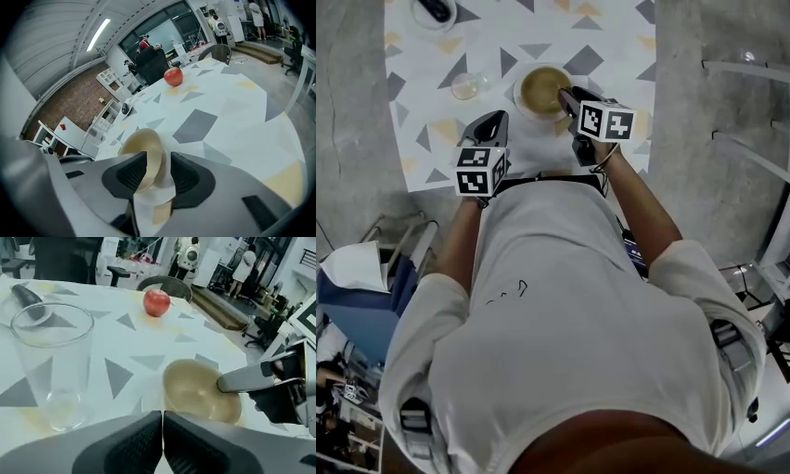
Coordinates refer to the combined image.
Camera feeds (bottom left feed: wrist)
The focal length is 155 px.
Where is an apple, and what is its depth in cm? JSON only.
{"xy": [156, 303], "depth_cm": 42.1}
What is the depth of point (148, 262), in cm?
355.4
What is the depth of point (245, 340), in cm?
262.3
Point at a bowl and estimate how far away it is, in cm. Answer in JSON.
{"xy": [194, 387], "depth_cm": 22.2}
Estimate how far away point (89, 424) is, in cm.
16.0
